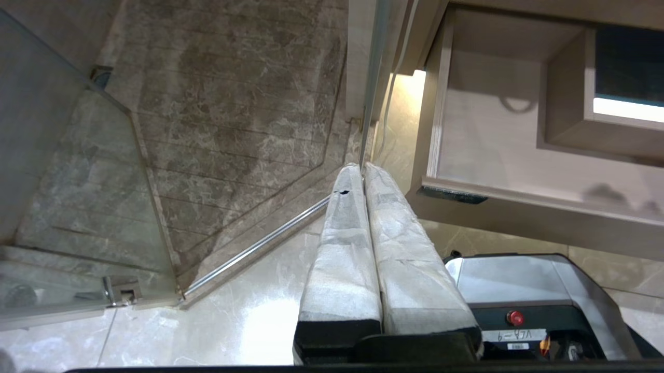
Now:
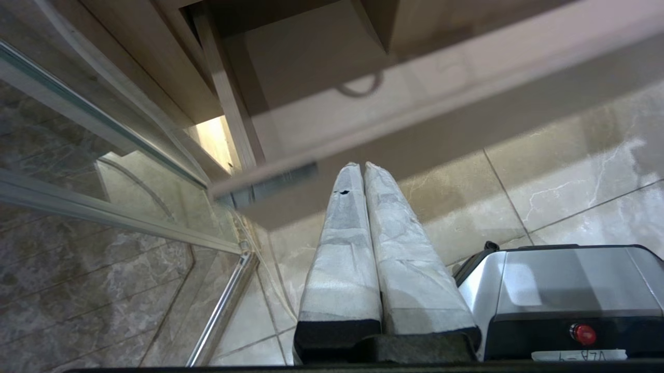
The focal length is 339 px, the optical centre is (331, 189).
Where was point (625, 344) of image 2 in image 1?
[545, 325]
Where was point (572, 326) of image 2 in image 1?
[509, 312]
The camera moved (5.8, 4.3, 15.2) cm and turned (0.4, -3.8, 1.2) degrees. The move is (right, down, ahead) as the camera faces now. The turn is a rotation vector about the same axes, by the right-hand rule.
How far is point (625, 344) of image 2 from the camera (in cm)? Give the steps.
Same point in image 1: (545, 325)
Lens distortion: small
Without the rotation = (545, 325) rotated by (-0.4, 3.8, -1.2) degrees = (582, 329)
Parallax in x = 582 - 625 = -43 px
Pixels from centre = 582 - 331 = 251 px
Depth = (focal length × move right - pixels from centre × move ahead) / parallax = (339 × 5.8 - 251 × 15.2) / (-43) = (1966.2 - 3815.2) / (-43) = -1849 / (-43) = 43.0 cm
